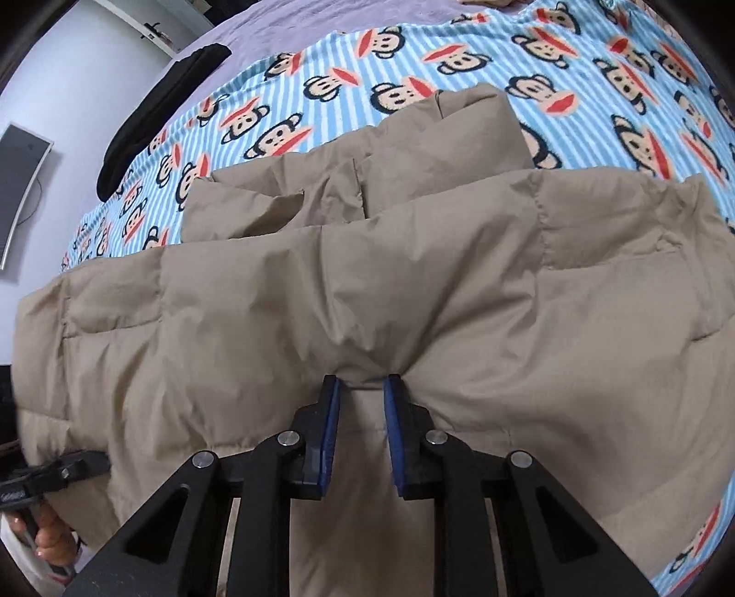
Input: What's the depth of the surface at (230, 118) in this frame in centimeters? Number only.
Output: 29.0
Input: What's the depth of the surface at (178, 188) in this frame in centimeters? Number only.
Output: 30.0
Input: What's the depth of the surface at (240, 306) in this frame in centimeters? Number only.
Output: 11.8
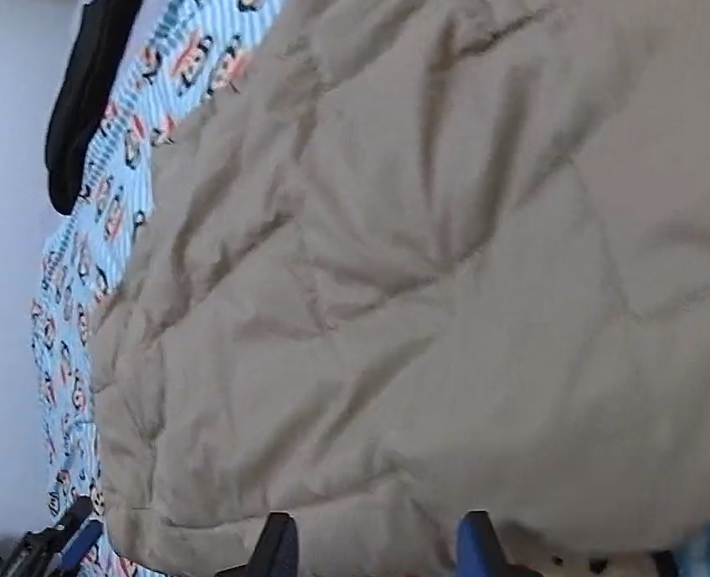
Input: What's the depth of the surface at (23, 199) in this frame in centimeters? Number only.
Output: 168.1
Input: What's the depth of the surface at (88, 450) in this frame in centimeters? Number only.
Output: 68.0
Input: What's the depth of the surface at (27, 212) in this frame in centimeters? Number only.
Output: 168.5
